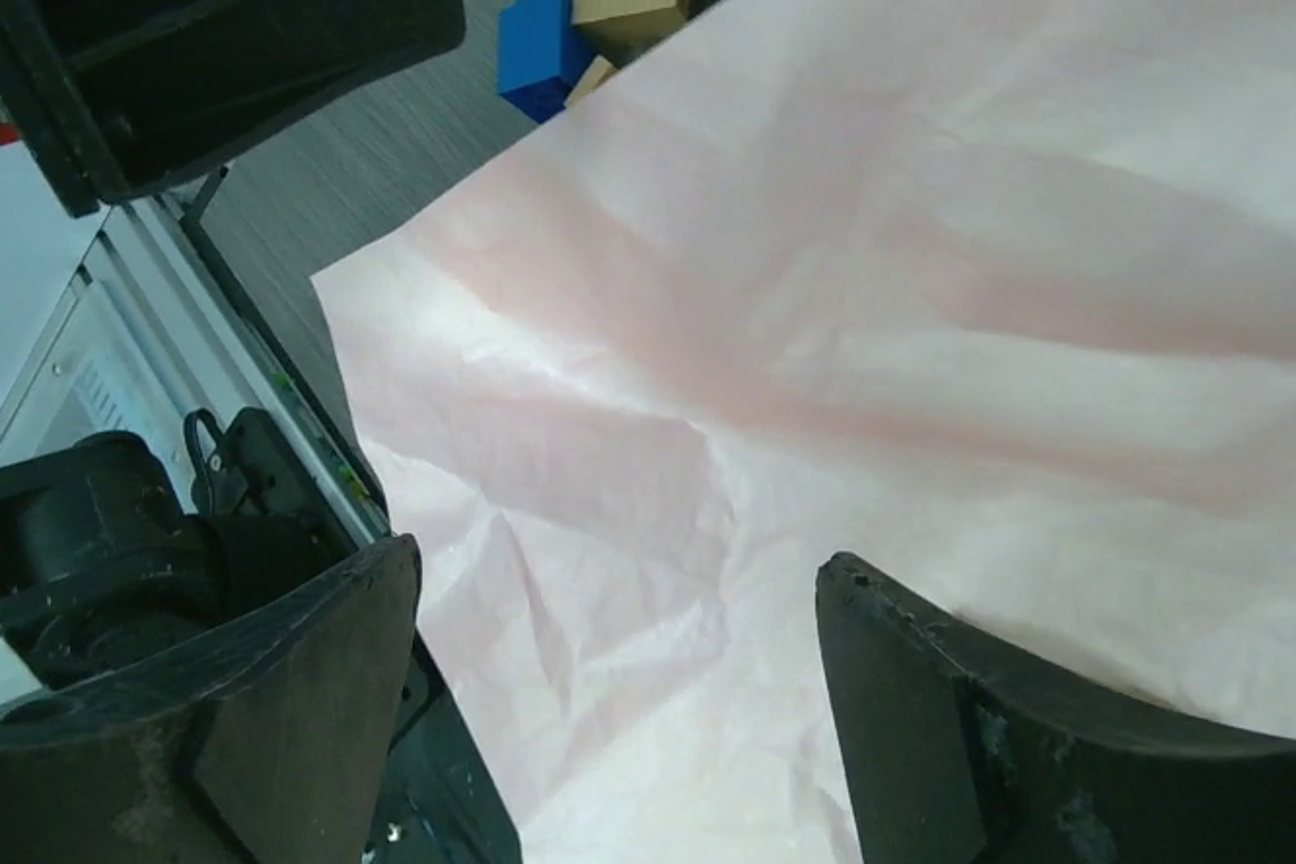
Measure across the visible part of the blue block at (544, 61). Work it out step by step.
Actual span ≈ 3.8 cm
Edges: (499, 61), (590, 61)
Span in pixels = 590 − 499 = 91 px
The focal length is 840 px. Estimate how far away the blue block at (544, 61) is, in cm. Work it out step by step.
Distance = focal length × actual span / span in pixels = 840 × 3.8 / 91 = 35.1 cm
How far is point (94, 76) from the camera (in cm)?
13.7
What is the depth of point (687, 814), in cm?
31.8
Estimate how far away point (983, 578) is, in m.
0.275
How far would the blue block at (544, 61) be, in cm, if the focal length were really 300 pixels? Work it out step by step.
Distance = focal length × actual span / span in pixels = 300 × 3.8 / 91 = 12.5 cm
